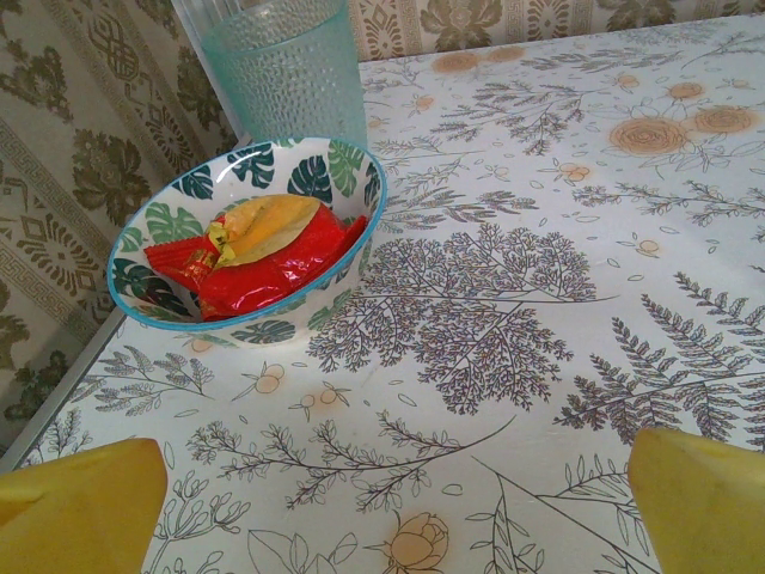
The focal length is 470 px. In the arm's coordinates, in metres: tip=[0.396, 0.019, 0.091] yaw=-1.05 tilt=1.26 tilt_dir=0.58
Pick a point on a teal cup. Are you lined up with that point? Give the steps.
Teal cup: at (281, 73)
Spot straight below the gripper: (439, 564)
Offset right in the picture ~ -0.049 m
Offset up in the picture ~ 0.185 m
Picture right, in the arm's axes = (cos(yaw), sin(yaw)) = (cos(-1.05), sin(-1.05)) = (0.498, -0.867)
Picture up, in the arm's axes = (-sin(yaw), cos(yaw)) = (0.867, 0.498)
Move = offset right * picture right + offset up * picture up = -0.049 * (0.498, -0.867) + 0.185 * (0.867, 0.498) = (0.136, 0.135) m
Goal = tip + move = (0.396, 0.019) + (0.136, 0.135) = (0.532, 0.154) m
Length of the move = sqrt(0.136**2 + 0.135**2) = 0.192 m
Lined up (within 0.02 m)? 0.192 >= 0.02, so no
